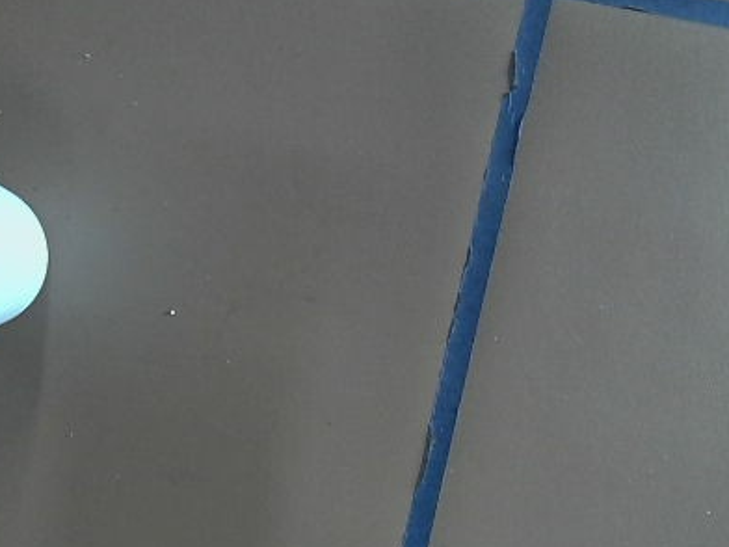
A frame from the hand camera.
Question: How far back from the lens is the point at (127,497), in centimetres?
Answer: 34.1

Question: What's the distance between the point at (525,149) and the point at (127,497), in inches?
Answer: 8.3

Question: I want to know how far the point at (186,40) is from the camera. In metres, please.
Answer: 0.340

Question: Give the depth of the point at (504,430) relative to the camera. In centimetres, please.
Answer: 33.8

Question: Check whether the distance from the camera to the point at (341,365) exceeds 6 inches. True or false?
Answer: true

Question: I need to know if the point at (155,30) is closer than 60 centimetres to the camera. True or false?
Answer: true

